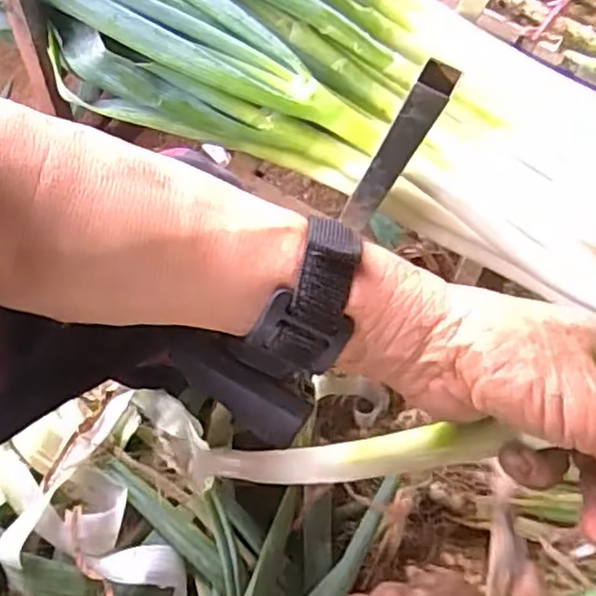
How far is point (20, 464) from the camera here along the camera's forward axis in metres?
0.591

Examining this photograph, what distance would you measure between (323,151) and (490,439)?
33.1 cm

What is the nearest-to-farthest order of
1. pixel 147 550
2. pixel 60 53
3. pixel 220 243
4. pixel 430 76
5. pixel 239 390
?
pixel 220 243 < pixel 239 390 < pixel 430 76 < pixel 60 53 < pixel 147 550

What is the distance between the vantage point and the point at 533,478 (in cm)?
31.1

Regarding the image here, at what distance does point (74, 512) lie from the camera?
23.28 inches

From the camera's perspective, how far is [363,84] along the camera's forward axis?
0.590 m

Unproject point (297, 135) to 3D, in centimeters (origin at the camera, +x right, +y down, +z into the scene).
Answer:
(-0.1, -14.5, 56.6)

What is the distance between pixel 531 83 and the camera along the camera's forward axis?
2.219 feet

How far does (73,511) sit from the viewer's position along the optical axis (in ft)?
1.939

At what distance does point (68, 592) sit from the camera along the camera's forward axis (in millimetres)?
574

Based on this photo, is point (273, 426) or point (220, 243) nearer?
point (220, 243)

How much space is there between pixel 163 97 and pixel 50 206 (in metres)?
0.334

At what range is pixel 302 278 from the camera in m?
0.266

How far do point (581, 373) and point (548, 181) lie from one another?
415 mm

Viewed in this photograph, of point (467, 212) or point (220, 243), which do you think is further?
point (467, 212)

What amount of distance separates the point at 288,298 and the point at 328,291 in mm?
16

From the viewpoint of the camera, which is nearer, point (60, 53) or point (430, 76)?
point (430, 76)

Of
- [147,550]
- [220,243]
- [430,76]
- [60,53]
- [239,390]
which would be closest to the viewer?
[220,243]

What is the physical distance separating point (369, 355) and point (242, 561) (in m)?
0.415

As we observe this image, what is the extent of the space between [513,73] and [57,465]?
22.89 inches

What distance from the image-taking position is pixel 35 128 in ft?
0.826

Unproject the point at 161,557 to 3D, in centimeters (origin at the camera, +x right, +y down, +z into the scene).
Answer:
(-12.2, 22.0, 60.5)

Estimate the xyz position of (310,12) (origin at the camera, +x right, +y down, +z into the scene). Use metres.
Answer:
(0.012, -0.261, 0.565)
